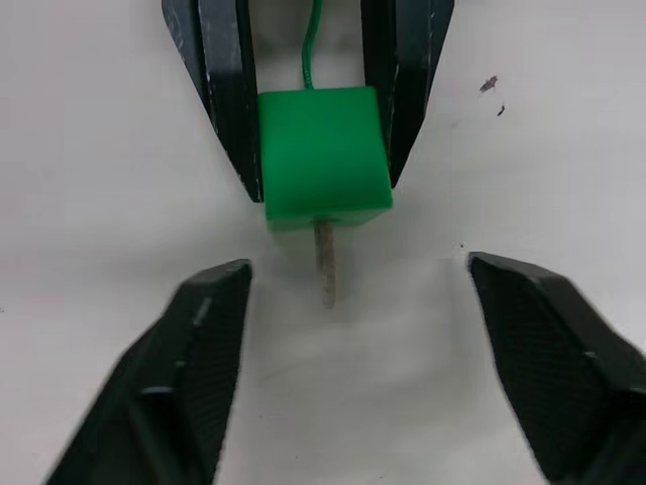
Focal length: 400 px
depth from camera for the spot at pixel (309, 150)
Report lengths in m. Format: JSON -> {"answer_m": 0.088}
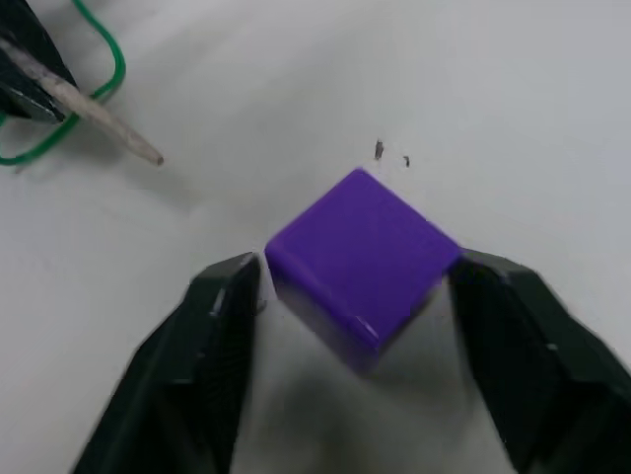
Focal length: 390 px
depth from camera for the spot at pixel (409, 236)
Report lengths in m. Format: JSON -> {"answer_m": 0.086}
